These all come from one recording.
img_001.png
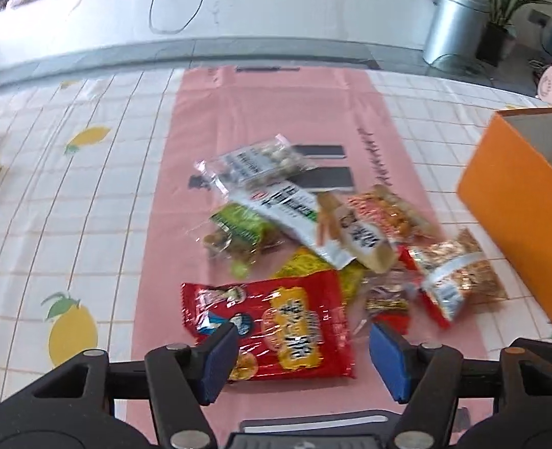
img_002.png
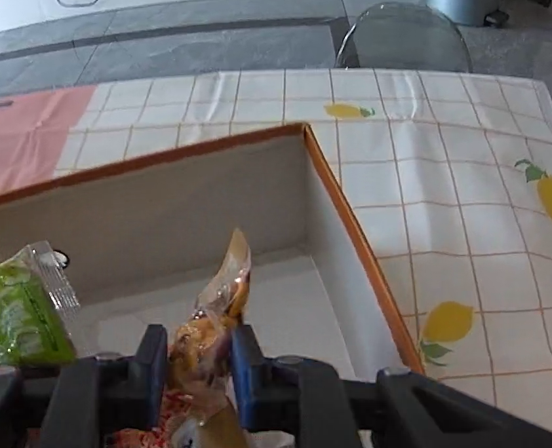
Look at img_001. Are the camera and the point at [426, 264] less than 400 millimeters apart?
Yes
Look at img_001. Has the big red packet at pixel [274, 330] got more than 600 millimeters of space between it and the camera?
No
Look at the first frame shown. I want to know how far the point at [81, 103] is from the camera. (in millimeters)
About 494 millimeters
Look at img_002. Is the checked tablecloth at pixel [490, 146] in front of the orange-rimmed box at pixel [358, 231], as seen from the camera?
No
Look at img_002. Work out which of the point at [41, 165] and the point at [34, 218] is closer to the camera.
The point at [34, 218]
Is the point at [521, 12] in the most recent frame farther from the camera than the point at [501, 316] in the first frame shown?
Yes
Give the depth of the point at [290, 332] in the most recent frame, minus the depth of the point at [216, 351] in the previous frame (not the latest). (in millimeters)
213 millimeters
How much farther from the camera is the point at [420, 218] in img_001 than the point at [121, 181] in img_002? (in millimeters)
94 millimeters
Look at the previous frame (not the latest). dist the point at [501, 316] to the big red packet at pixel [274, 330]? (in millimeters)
About 217 millimeters
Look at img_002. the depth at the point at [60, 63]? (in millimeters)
About 1387 millimeters
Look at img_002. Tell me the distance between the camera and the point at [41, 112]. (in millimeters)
About 512 millimeters
